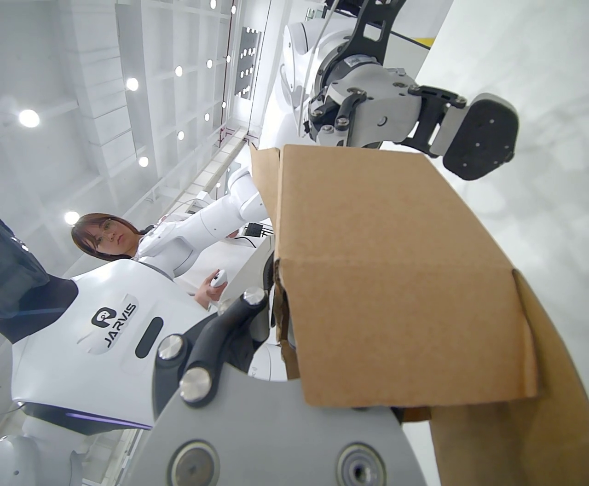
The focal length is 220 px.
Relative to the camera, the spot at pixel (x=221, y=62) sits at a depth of 5.732 m.
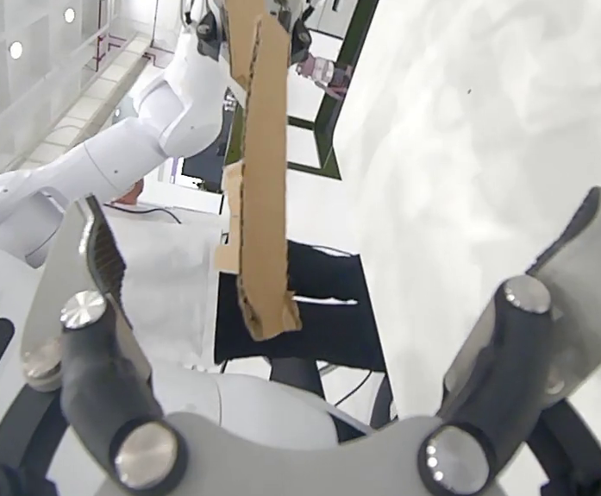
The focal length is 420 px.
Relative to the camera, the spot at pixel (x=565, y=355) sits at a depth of 0.074 m.
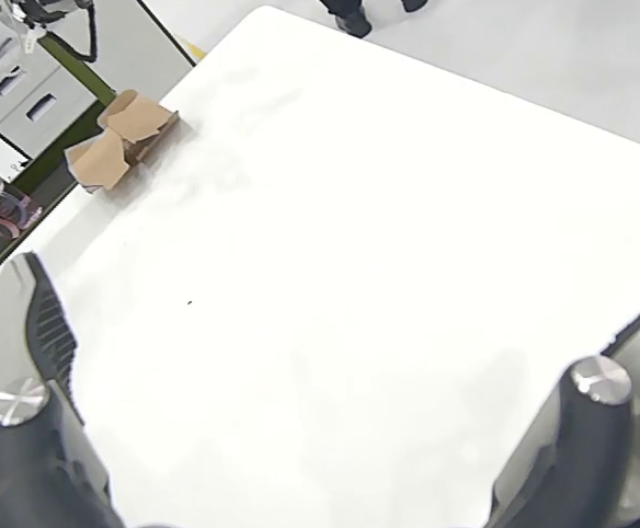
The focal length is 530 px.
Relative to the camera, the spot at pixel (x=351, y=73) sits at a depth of 0.519 m.
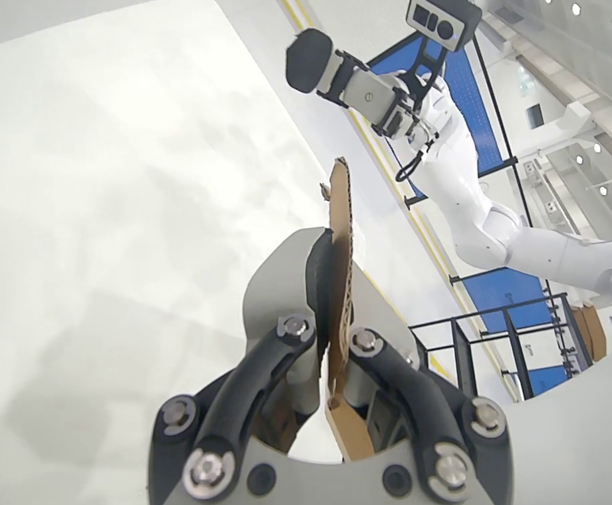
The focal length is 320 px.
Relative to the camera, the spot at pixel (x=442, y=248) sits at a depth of 3.687 m.
